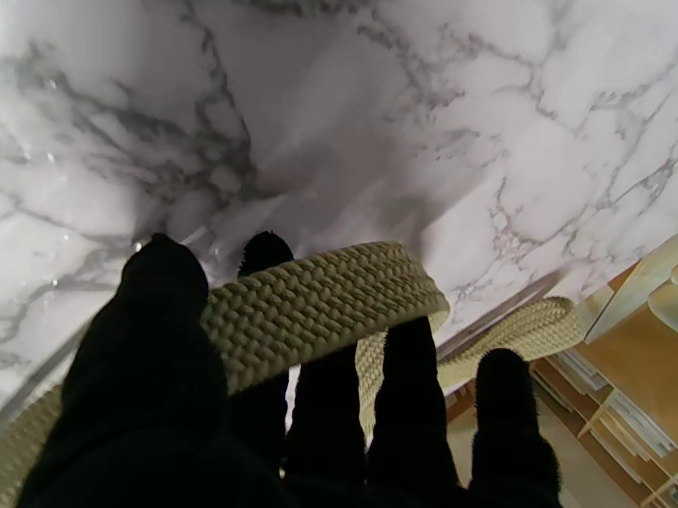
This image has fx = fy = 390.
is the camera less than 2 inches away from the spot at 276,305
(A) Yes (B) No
B
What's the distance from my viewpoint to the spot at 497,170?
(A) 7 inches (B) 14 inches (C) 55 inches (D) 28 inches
A
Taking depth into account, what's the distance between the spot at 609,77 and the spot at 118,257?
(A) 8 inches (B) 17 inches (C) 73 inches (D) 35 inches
A
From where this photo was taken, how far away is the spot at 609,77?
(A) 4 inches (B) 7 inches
B
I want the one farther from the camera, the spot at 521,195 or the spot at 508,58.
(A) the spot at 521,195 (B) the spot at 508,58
A
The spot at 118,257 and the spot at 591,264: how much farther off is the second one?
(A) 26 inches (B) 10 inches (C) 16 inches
B
